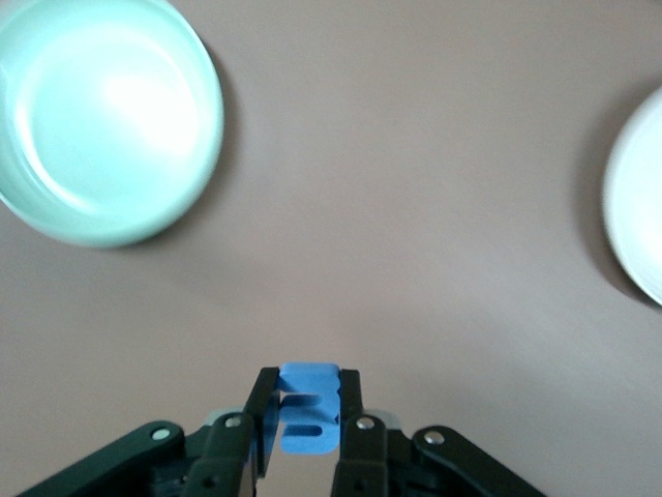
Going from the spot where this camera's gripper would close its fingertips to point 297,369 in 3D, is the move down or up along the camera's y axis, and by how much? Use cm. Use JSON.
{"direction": "up", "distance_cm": 1.9}

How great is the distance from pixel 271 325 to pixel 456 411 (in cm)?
17.2

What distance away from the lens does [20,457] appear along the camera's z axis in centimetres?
34.8

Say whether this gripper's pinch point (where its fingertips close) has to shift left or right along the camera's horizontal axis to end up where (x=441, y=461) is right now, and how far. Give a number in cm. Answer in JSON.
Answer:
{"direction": "right", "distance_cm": 3.7}

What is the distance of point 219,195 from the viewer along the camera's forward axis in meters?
0.33

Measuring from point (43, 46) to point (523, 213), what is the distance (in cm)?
40.8

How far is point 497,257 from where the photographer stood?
12.88 inches

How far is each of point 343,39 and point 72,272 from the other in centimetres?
29.7

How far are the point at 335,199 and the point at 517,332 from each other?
0.19m

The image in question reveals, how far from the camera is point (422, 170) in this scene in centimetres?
32.5

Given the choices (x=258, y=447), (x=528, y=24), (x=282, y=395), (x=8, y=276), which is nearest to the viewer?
(x=258, y=447)

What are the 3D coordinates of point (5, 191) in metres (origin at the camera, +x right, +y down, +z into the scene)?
(-0.258, -0.049, 0.312)

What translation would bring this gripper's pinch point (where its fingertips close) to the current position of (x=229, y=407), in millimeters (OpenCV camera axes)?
(-79, 69, 176)

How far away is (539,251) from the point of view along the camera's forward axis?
326 millimetres

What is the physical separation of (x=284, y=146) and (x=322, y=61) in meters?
0.07

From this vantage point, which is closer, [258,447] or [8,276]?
[258,447]

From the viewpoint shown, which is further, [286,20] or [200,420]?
[200,420]

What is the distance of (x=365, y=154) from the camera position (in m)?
0.33

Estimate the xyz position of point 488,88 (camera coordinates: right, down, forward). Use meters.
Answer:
(0.124, -0.132, 0.320)

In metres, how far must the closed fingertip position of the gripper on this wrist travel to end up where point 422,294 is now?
0.19

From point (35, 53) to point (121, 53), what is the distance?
0.07m

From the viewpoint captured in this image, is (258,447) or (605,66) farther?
(605,66)

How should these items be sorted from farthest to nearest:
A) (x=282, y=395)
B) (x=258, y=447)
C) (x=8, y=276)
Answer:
(x=8, y=276) > (x=282, y=395) > (x=258, y=447)

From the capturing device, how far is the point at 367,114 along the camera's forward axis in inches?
12.73

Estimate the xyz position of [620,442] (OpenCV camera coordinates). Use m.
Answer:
(0.240, 0.159, 0.334)

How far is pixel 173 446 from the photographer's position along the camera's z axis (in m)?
0.11

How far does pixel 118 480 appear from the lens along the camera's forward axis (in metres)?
0.09
